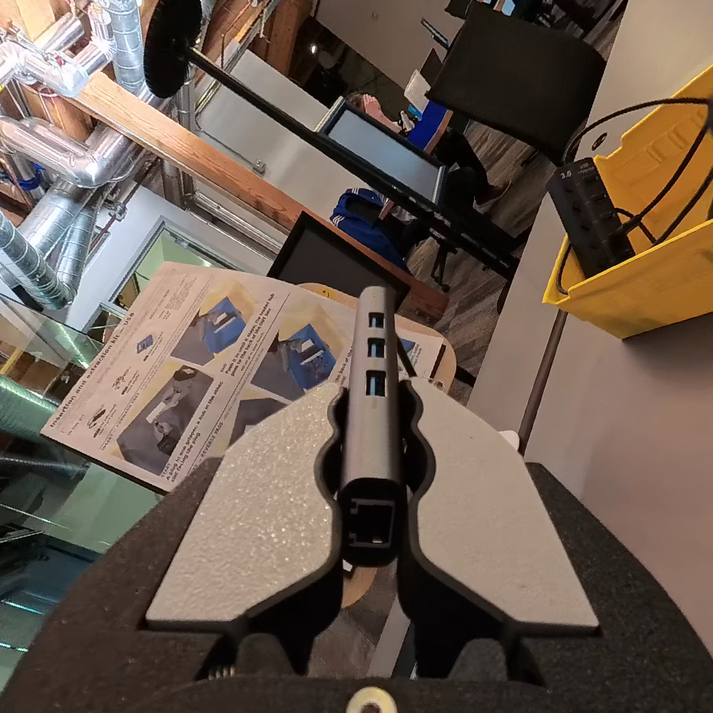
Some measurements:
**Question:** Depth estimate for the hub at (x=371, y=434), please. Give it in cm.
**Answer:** 9.6 cm

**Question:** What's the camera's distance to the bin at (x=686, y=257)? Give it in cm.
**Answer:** 33.7 cm

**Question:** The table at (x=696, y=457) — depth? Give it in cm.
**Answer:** 31.5 cm

